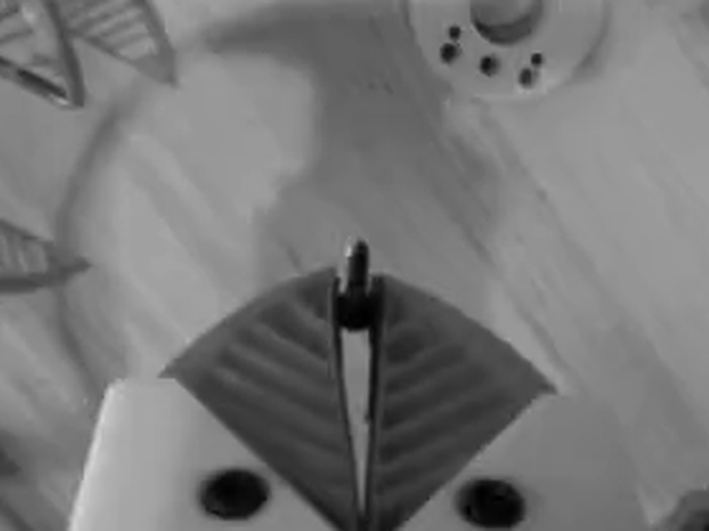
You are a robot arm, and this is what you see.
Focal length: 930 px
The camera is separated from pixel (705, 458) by 20 inches.
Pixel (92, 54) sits 17 inches from the camera.
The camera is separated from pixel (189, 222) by 18 inches.
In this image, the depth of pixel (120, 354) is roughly 18 inches.
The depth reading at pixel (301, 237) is 18 inches.
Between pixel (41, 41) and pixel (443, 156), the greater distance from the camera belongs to pixel (443, 156).
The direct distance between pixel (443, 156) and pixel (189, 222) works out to 5 inches.
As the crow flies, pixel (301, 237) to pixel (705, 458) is 10 inches.
